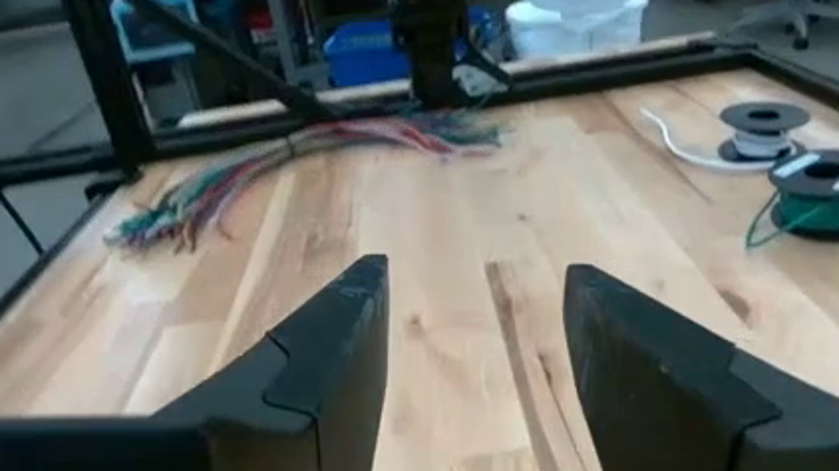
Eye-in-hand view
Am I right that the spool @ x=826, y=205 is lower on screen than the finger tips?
No.
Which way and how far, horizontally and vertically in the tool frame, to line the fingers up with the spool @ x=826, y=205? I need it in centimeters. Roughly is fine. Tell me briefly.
Go 24 centimeters to the right and 10 centimeters down.
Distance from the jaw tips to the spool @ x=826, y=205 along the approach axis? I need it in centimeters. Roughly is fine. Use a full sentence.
The fingertips would draw level with the spool @ x=826, y=205 after a forward move of 27 centimeters.
